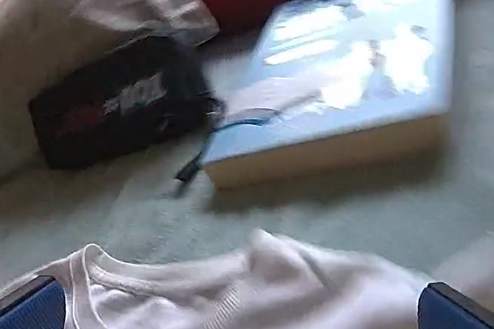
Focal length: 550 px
### If a robot asked for the rightmost of the book at (345, 81) and the black pouch at (145, 94) picked the book at (345, 81), did it make a mistake?
no

### For a grab at the centre of this view, which way should the robot correct to get the black pouch at (145, 94), left or right?
left

### If you read the photo like a line of Hebrew text, does the book at (345, 81) come after or before the middle?
before

